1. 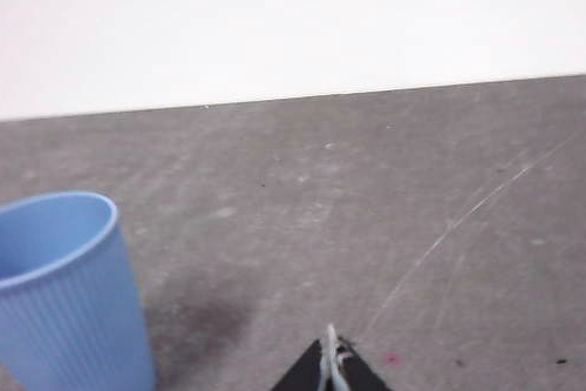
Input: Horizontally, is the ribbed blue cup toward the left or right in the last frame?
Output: left
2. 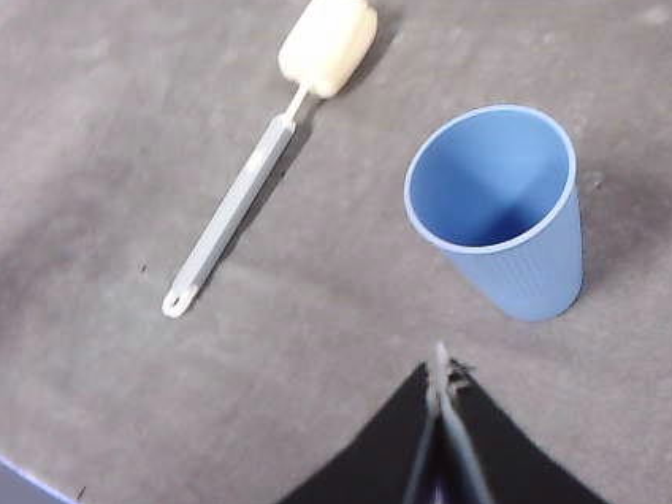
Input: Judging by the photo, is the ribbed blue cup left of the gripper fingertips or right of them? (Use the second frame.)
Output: right
